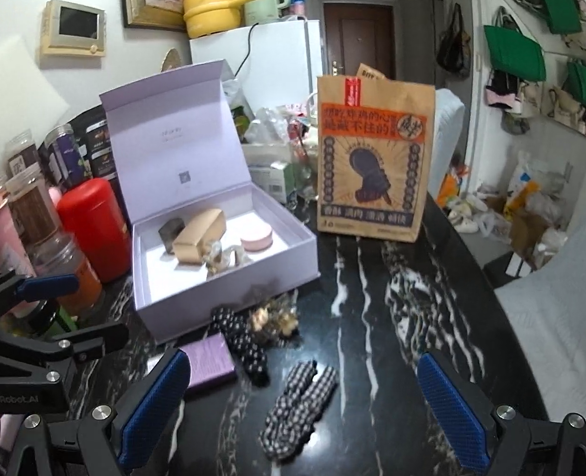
In this picture, how far from the camera is the brown paper bag @ (x=373, y=159) (centimetres)?
Close to 36.6 centimeters.

Looking at this photo, is the spot at (x=285, y=63) or the spot at (x=138, y=452) farther from where the picture was taken?
That would be the spot at (x=285, y=63).

Need depth of the spot at (x=146, y=84) from the camera. Answer in centimetres.
39.8 centimeters.

i need the depth for the box @ (x=226, y=299)
Answer in centimetres.
The box @ (x=226, y=299) sits about 31.2 centimeters away.

